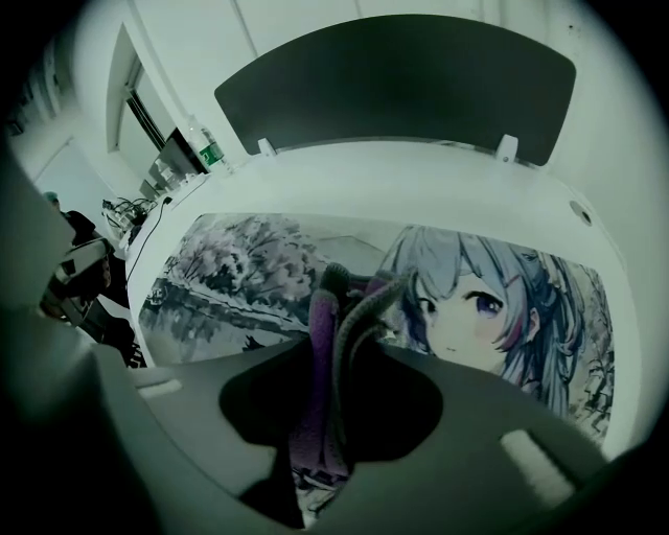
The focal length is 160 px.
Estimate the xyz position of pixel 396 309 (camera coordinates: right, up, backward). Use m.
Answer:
(0.050, -0.039, -0.121)

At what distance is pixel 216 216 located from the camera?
286 mm

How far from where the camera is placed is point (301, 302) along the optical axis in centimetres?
14.4

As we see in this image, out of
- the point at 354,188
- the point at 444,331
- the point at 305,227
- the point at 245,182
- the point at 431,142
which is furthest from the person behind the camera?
the point at 245,182

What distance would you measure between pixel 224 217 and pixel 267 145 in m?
0.267

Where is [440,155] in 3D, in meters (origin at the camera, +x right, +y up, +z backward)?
(0.200, 0.202, -0.232)

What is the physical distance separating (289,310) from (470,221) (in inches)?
8.74

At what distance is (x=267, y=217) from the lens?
0.755ft

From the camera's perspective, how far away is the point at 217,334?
14.4 cm

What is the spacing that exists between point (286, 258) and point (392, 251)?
115mm

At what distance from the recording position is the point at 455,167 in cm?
20.5

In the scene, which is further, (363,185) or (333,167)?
(333,167)

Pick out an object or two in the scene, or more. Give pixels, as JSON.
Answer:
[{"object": "cloth", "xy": [313, 428]}]

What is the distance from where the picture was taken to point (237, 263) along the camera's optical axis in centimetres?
19.2

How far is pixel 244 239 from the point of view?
0.707 feet

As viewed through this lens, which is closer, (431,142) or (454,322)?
(454,322)

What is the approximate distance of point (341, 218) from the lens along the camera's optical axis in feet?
0.624
